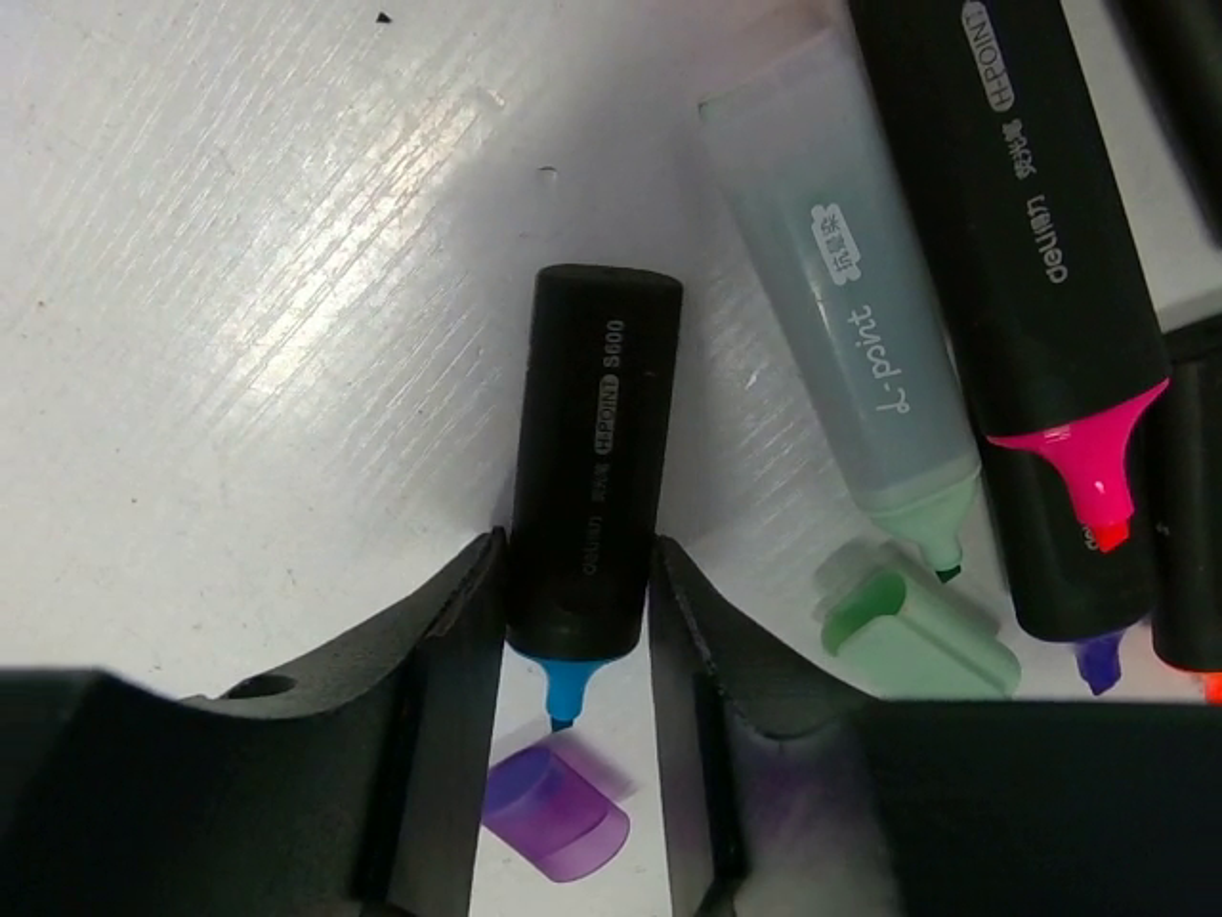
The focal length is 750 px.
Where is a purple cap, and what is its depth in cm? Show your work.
Pixel: (545, 810)
Edges: (520, 851), (582, 778)
Size in the image = √((582 - 520)² + (851 - 778)²) = 96 px
Physical size ≈ 2.3 cm
Distance from the camera = focal length · physical size / size in the image = 750 · 2.3 / 96 = 18.0 cm
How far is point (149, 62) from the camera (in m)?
0.109
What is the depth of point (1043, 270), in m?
0.105
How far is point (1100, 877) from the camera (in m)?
0.030
